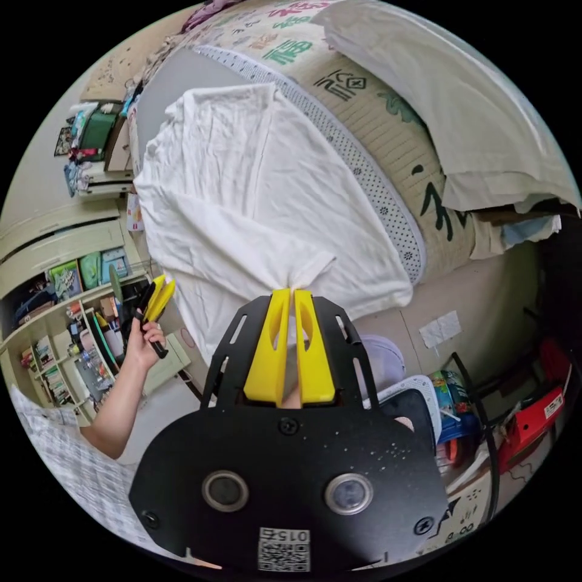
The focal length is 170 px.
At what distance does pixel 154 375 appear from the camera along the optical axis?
1507 millimetres

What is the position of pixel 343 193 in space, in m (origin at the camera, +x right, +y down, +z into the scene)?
(0.070, -0.144, 0.208)

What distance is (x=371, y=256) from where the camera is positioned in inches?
8.75

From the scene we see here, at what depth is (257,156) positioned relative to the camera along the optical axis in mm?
231

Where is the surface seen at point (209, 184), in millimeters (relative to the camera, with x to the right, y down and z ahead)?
(-172, -229, 284)

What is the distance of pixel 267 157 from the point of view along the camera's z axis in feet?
0.754

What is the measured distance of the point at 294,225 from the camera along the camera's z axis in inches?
10.10

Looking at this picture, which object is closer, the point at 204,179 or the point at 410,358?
the point at 204,179

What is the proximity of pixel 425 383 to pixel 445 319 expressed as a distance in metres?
0.453

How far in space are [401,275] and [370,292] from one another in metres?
0.052

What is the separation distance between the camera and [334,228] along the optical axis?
0.234 m

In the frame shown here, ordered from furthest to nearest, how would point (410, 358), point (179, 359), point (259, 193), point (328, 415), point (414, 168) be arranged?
point (179, 359), point (410, 358), point (259, 193), point (414, 168), point (328, 415)

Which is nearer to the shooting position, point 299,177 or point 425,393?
point 299,177

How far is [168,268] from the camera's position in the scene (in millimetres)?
423

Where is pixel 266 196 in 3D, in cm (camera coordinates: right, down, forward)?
(-4.5, -16.7, 25.6)

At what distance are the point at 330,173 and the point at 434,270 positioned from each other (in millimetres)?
223

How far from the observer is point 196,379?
2.139 m

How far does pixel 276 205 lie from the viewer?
0.256 metres

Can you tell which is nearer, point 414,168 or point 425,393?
point 414,168

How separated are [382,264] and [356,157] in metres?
0.167

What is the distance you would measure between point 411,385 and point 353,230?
1.778 ft

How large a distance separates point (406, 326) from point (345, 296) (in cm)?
74.9

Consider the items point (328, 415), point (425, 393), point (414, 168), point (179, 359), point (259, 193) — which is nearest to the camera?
point (328, 415)
